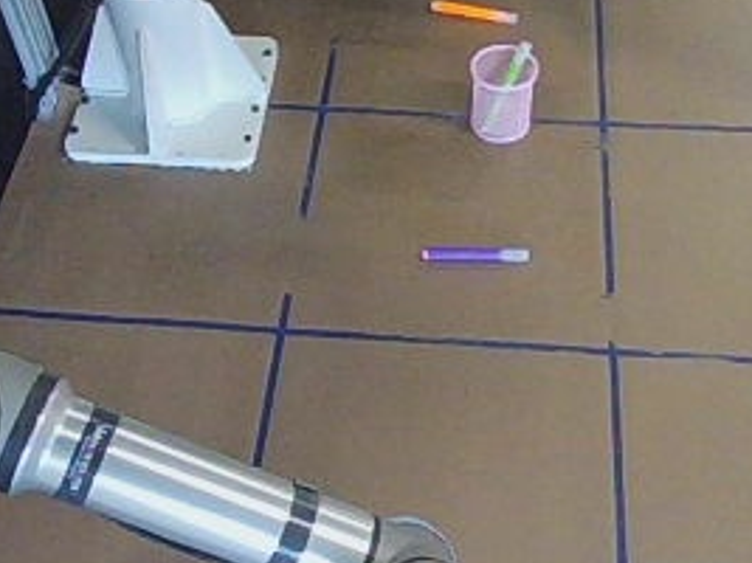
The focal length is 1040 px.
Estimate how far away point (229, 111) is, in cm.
145.3
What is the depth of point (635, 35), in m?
1.57
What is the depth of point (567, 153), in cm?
142.9
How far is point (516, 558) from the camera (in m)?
1.08
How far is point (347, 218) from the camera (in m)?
1.36
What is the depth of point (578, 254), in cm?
132.4
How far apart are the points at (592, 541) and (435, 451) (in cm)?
19.8
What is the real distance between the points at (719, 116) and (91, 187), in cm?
87.6
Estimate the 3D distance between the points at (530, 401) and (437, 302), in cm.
17.8
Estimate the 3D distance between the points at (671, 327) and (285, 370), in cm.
46.7
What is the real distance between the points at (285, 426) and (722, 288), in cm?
56.7
